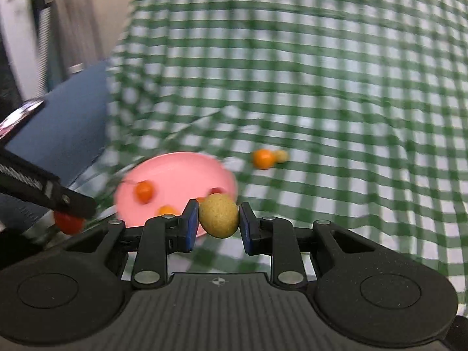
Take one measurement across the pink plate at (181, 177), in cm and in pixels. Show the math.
Actual size ≈ 19.2 cm
Opposite edges: (114, 200), (226, 169)
Size in pixels = sqrt((226 - 114)^2 + (200 - 169)^2) = 116 px
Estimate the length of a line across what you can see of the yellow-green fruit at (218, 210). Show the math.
Actual size ≈ 2.4 cm
Opposite edges: (218, 193), (218, 237)
Size in pixels = 237 - 193 = 44 px
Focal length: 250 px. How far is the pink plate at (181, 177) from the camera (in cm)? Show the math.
Distance from the camera = focal length * actual size / size in pixels = 250 * 19.2 / 116 = 41.4 cm
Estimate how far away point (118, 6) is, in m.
0.859
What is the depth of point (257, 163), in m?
0.433
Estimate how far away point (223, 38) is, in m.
0.603
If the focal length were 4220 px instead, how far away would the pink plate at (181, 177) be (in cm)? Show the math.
Distance from the camera = focal length * actual size / size in pixels = 4220 * 19.2 / 116 = 698.5 cm
